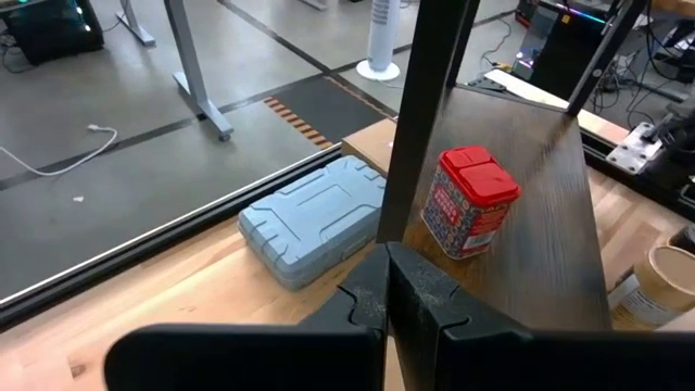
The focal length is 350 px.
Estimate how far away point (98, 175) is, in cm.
163.3
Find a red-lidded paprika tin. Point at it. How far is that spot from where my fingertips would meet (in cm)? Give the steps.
Where the fingertips would meet: at (382, 259), depth ≈ 11.0 cm
Red-lidded paprika tin: at (474, 189), depth ≈ 27.5 cm
Forward = object depth - fingertip depth = 27.5 - 11.0 = 16.5 cm
Right of the fingertips ≈ 8.7 cm
Down from the fingertips ≈ -2.6 cm
Total distance = √(forward² + right² + down²) = √(16.5² + 8.7² + (-2.6)²) = 18.8 cm
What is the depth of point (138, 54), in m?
2.45
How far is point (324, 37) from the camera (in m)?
2.83
